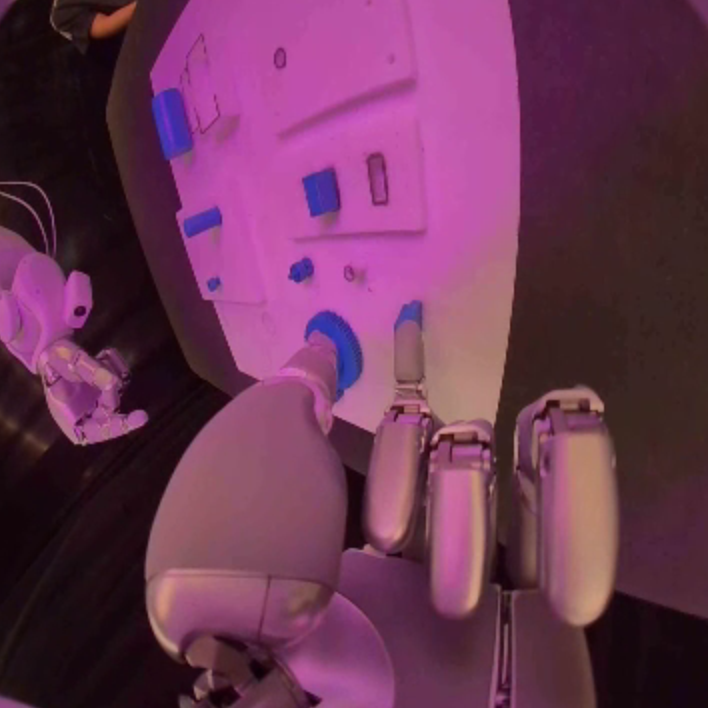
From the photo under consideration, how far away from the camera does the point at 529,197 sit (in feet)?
0.37

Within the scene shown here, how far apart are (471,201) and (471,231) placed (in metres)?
0.01

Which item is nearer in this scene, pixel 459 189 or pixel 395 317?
pixel 459 189

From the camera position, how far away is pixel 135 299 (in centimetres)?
81.4

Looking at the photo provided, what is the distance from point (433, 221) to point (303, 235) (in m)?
0.10

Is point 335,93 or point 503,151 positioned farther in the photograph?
point 335,93

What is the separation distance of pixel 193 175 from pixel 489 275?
313mm

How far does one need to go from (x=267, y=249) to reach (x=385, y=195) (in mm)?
135

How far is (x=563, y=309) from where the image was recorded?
124 millimetres

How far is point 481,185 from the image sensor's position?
12.4 cm

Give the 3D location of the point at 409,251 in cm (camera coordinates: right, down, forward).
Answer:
(3.4, -5.2, 16.6)

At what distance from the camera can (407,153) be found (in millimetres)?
134

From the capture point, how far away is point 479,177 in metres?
0.12

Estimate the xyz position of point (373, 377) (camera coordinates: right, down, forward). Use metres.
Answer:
(0.016, 0.016, 0.233)

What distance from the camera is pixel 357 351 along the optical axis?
22.3cm

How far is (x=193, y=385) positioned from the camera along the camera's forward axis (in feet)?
3.20

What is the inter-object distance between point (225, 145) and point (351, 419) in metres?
0.25

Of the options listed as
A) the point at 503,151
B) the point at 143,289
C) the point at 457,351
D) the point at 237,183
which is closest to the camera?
the point at 503,151

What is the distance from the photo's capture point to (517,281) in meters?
0.13

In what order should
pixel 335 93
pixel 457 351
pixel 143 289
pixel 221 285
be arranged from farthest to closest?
pixel 143 289
pixel 221 285
pixel 457 351
pixel 335 93

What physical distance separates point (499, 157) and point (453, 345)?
9.7 centimetres

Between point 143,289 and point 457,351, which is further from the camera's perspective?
point 143,289

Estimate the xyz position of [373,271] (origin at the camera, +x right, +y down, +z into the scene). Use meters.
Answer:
(0.013, -0.047, 0.188)
